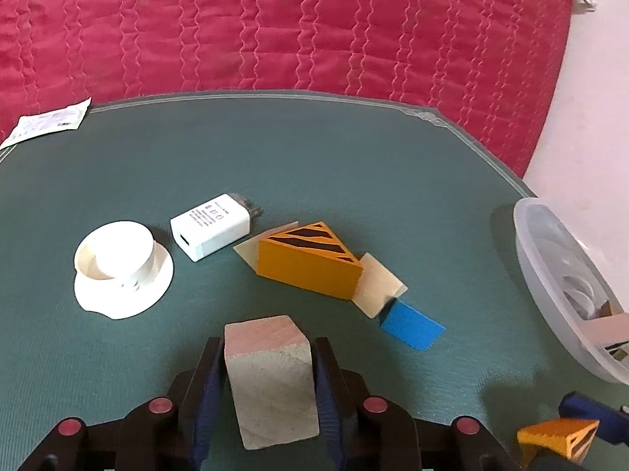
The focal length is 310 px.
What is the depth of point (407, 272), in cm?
20.1
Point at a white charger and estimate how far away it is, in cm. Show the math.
Position in the image: (219, 222)
Opposite edges: (205, 202), (227, 244)
Span in pixels = √((227 − 205)² + (244 − 202)²) = 47 px
Physical span ≈ 3.1 cm
Distance = focal length × physical span ÷ span in pixels = 310 × 3.1 ÷ 47 = 20.4 cm
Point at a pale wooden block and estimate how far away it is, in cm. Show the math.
Position in the image: (377, 286)
Opposite edges: (356, 305), (387, 270)
Span in pixels = √((387 − 356)² + (305 − 270)²) = 47 px
Physical span ≈ 2.7 cm
Distance = focal length × physical span ÷ span in pixels = 310 × 2.7 ÷ 47 = 17.8 cm
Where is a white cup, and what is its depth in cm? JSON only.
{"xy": [114, 258], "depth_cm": 16.3}
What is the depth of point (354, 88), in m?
0.509
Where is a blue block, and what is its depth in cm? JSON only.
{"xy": [403, 320], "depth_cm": 15.5}
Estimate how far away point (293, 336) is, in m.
0.116
